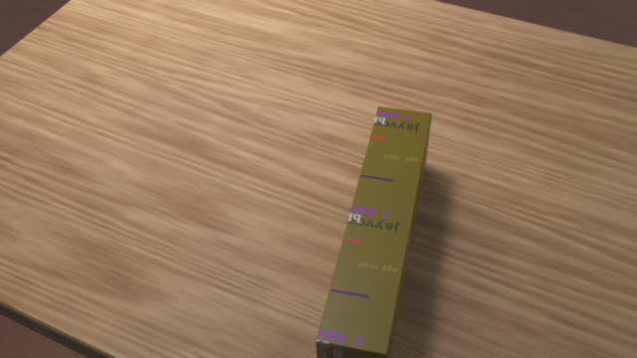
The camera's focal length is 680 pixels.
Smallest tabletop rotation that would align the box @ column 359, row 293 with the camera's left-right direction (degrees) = 77
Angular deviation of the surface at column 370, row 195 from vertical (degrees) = 90
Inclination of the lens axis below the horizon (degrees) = 48
